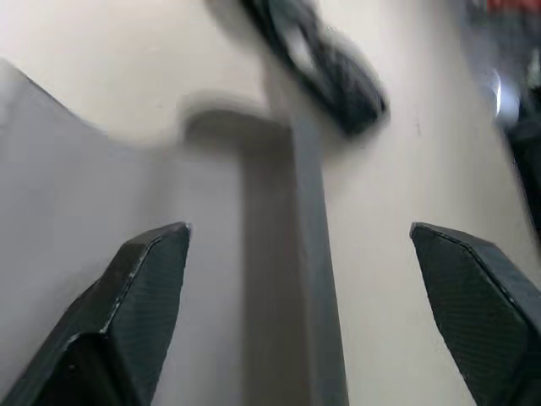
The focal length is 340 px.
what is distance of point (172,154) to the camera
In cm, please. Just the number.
13.4
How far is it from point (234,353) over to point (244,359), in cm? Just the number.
0.4
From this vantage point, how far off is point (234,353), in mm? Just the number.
109
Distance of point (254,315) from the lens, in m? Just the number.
0.116
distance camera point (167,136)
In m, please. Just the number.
0.137
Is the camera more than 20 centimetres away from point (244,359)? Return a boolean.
False
